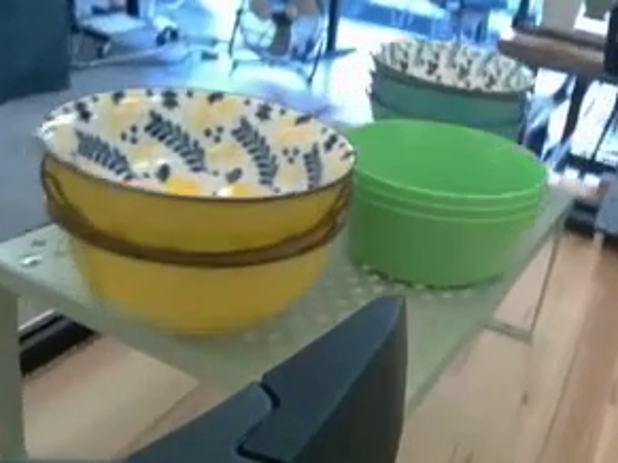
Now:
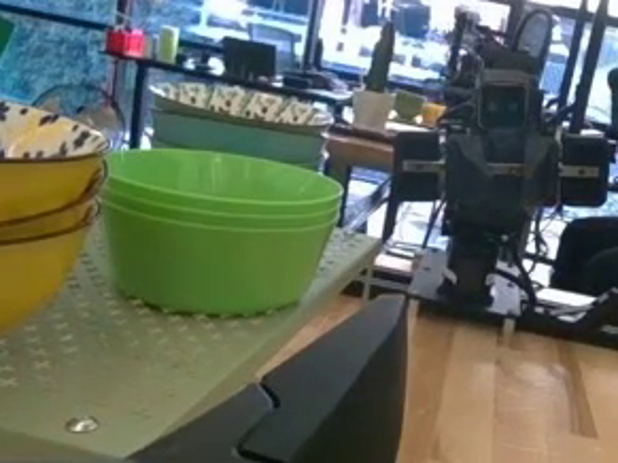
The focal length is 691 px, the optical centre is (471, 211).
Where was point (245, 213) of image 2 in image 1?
[462, 207]
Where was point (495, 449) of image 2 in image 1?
out of view
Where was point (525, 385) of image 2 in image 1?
out of view
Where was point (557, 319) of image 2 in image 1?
out of view
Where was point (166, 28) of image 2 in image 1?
out of view
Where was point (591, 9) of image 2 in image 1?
out of view
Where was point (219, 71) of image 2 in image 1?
out of view
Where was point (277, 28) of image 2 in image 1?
out of view
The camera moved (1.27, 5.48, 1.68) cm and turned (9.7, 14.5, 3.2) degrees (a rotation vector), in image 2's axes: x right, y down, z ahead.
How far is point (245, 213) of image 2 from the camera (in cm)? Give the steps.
Same point in image 1: (462, 207)
Lens distortion: small
Without the rotation = (462, 207) rotated by (-9.7, -14.5, -3.2) degrees = (284, 333)
Disparity in y = 333 - 213 = 120 px
Pixels from centre = 333 - 211 = 122 px
Depth = (focal length · move down - pixels from centre · move ahead) / disparity = (691 · 5.48 - 122 · 1.68) / 120 = (3786.68 - 204.96) / 120 = 3581.72 / 120 = 29.8 cm
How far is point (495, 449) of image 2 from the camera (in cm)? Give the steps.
Same point in image 1: out of view, so can't triangulate
Depth by eye ≈ 51.5 cm
